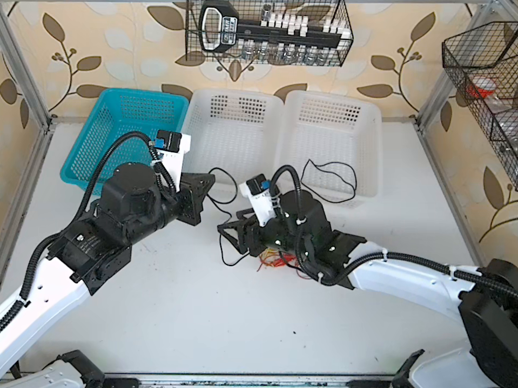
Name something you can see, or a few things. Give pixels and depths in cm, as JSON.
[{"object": "back black wire basket", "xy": [233, 17], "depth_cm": 83.4}, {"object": "aluminium frame", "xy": [11, 38], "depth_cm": 102.8}, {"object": "black tool with vials", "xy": [282, 36], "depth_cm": 83.8}]
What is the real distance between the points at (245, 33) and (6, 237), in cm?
79.0
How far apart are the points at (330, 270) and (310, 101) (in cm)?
63.2
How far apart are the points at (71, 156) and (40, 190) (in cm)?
16.4
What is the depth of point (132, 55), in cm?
107.5
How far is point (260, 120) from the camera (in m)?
1.189
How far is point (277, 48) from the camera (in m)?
0.882
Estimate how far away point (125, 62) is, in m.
1.102
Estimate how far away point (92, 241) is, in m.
0.506
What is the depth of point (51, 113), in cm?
125.1
